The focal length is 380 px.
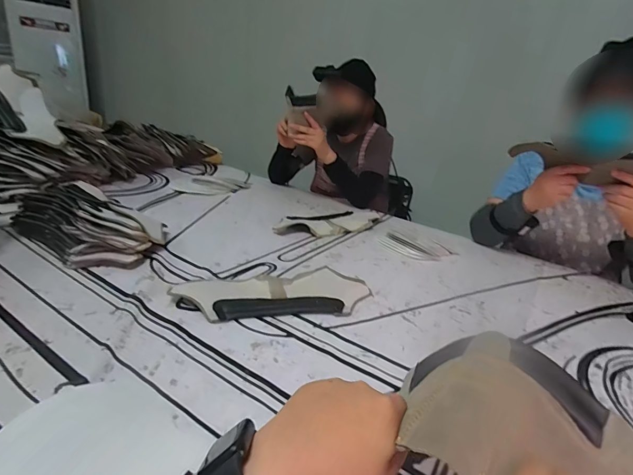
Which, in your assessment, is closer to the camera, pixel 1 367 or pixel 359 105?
pixel 1 367

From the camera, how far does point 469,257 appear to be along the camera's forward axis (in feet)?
3.311

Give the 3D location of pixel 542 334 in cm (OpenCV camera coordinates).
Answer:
(42.7, 18.3, 70.7)

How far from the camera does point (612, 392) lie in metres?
0.580

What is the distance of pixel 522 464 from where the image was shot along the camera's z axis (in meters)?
0.220

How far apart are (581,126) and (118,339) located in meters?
1.164

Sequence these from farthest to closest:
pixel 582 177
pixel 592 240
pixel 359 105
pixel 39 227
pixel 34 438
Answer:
pixel 359 105 → pixel 592 240 → pixel 39 227 → pixel 582 177 → pixel 34 438

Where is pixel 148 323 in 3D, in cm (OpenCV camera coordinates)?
(-27.2, 14.0, 63.4)

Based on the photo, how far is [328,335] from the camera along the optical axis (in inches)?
25.66

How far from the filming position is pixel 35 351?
566 millimetres

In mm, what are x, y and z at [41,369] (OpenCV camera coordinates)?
(-365, 176, 527)

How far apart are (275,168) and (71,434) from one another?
115.8 centimetres

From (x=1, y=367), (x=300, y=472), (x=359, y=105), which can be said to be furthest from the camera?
(x=359, y=105)

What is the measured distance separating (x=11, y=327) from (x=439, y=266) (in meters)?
0.829

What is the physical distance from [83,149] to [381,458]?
4.125ft

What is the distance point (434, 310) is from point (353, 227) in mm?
444

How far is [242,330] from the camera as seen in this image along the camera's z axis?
0.640 metres

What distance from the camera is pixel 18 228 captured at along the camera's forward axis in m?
0.883

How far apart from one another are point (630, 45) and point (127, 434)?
49.73 inches

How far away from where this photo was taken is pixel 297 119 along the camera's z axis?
1143mm

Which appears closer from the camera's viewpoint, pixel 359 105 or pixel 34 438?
pixel 34 438

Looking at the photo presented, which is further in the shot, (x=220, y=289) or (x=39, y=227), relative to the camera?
(x=39, y=227)

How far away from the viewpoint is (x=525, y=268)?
0.993 metres
